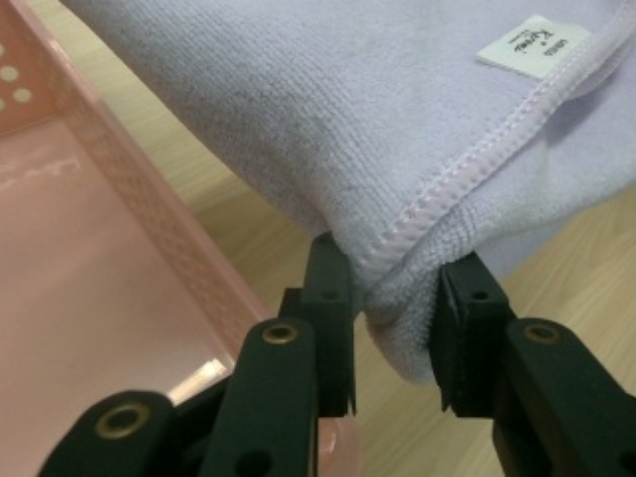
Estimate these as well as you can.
- camera depth of the basket floor at <32, 289>: 24.0 cm
- measured depth of point <426, 267>: 8.9 cm
- point <26, 432> z distance from camera: 20.7 cm
- point <446, 40> → point <26, 146> length: 26.9 cm
- closer to camera (point <446, 40> vs point <336, 108>): point <336, 108>
- range point <106, 271> to the basket floor at <32, 289>: 3.6 cm
- point <106, 271> z distance from camera: 24.9 cm
